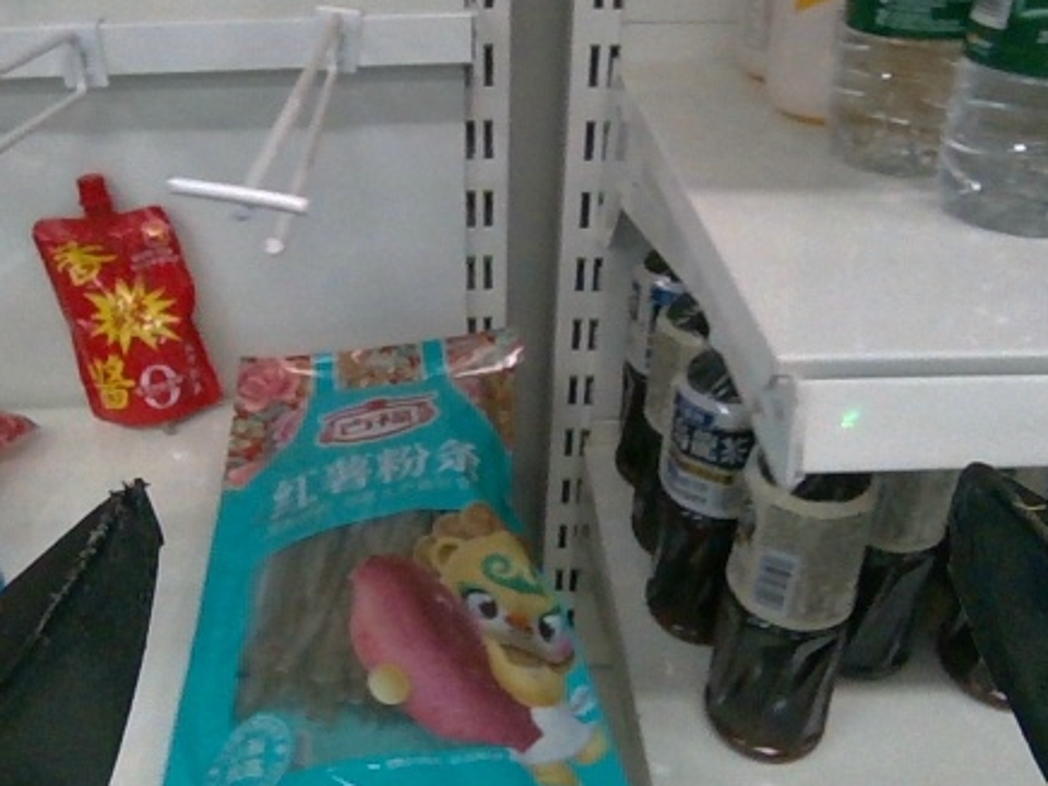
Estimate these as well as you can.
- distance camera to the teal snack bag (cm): 44.1
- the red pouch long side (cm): 17.6
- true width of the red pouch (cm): 8.9
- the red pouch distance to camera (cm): 64.3
